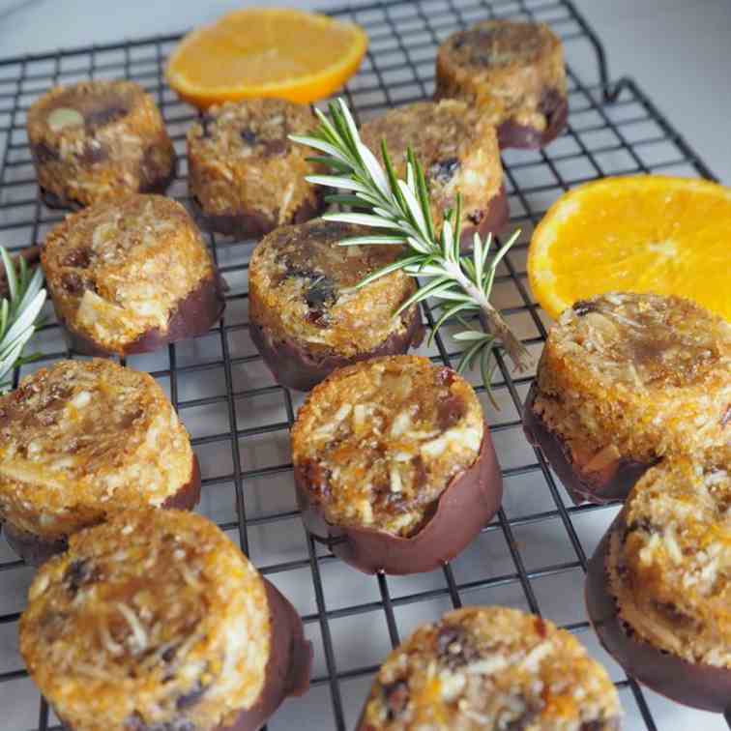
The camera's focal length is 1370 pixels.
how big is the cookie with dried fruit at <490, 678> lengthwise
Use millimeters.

46 mm

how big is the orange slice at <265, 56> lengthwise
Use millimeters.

69 mm

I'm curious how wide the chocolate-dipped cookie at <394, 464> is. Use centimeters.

4.6 cm

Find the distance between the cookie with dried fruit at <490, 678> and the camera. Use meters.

0.271 m

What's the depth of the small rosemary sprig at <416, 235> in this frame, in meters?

0.349 m

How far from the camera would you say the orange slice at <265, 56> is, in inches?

18.4 in

